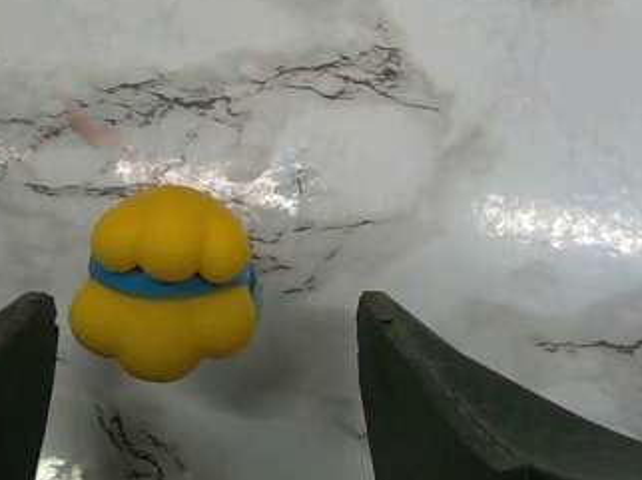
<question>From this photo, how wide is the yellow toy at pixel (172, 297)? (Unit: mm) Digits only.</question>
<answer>27</answer>
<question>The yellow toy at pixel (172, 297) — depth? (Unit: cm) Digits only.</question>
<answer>11.8</answer>
